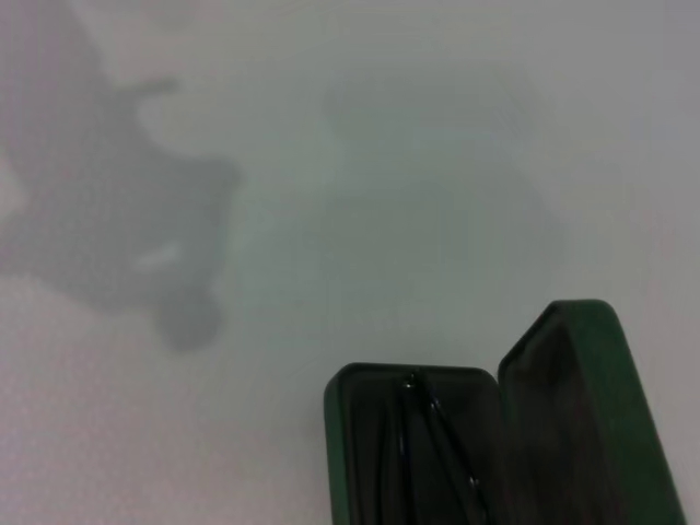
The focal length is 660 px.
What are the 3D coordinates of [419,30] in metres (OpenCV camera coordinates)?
(0.033, -0.125, 0.355)

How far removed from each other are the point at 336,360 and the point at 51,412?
0.10 m

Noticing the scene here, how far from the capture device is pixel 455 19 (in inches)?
14.22

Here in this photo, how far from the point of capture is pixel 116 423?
0.777 ft

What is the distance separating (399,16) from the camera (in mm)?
355

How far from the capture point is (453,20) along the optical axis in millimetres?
361

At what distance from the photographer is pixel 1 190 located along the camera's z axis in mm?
266

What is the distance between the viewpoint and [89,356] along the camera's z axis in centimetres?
24.5

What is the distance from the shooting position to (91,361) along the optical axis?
0.24 m

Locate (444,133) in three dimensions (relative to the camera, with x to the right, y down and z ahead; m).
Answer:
(0.043, -0.064, 0.326)

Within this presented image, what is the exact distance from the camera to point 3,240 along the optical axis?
0.26 meters

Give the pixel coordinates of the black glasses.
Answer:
(452, 442)
